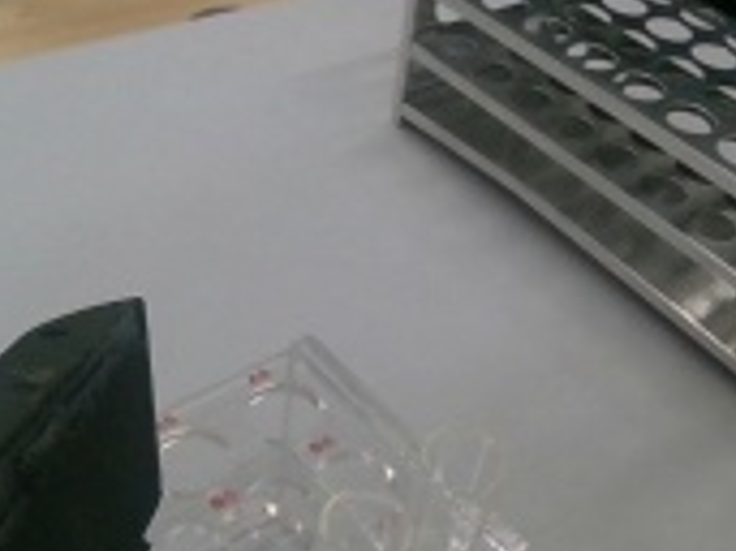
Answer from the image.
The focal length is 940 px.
Measured from the camera, the spot at column 703, row 191 is 34.3 centimetres away.
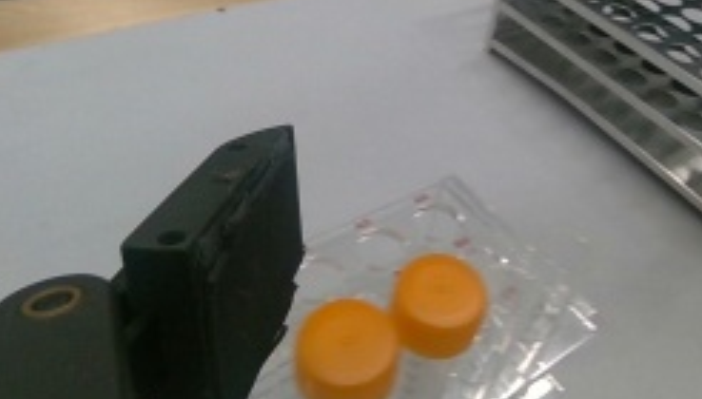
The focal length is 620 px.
Measured from the camera, the spot at column 138, row 257 is 7.0 centimetres away.
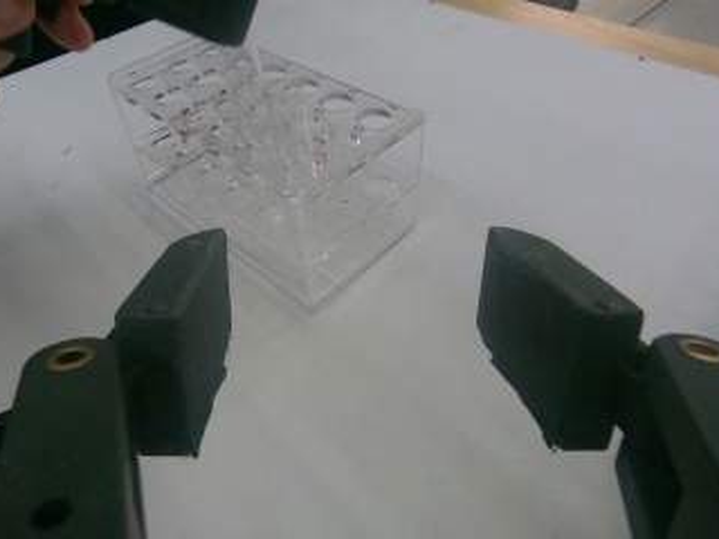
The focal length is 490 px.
Measured from the camera, the spot at column 19, row 115 is 36.4 centimetres away.
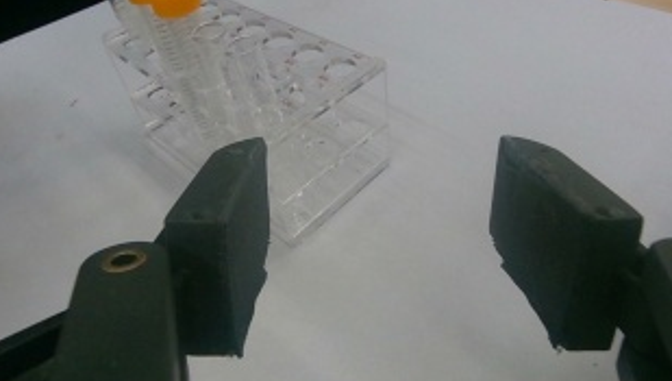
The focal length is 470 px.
Measured from the camera, the spot at column 342, row 146 is 25.3 centimetres away.
